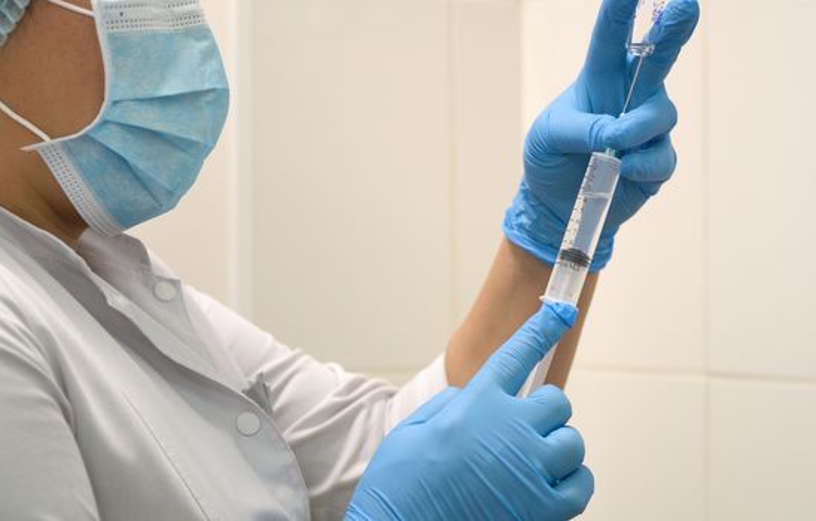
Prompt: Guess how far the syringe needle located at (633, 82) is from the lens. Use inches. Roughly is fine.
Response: ~32 in

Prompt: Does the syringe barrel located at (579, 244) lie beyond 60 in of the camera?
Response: No

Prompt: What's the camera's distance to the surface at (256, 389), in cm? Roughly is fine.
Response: ~93 cm

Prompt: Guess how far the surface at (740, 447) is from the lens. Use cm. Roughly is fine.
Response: ~93 cm

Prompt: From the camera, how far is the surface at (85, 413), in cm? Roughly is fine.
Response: ~77 cm

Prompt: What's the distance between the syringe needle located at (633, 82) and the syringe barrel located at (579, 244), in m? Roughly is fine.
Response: ~0.10 m

